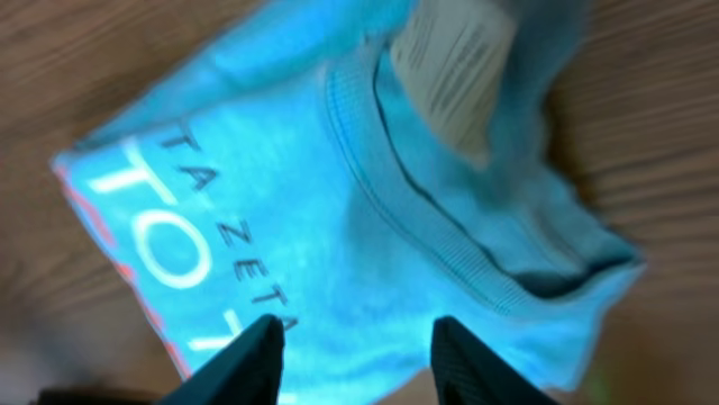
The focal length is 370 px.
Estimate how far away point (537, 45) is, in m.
0.117
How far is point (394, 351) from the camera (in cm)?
17.1
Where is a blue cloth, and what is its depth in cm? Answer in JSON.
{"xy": [273, 196], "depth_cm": 14.1}
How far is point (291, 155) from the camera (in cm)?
13.1
